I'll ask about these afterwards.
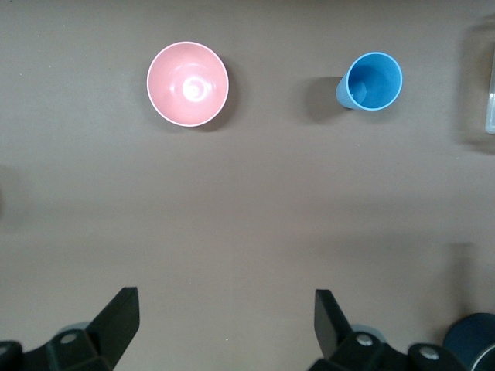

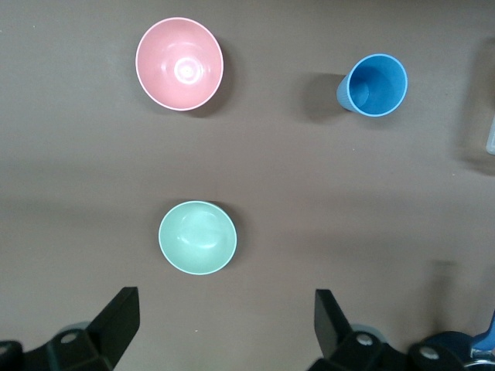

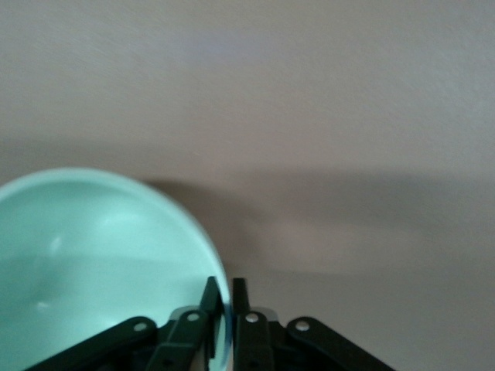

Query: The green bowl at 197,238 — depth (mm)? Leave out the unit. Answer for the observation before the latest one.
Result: 562
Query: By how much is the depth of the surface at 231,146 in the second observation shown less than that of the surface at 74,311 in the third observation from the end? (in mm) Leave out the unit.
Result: 81
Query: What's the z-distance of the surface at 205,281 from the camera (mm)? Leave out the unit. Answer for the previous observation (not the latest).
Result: 584
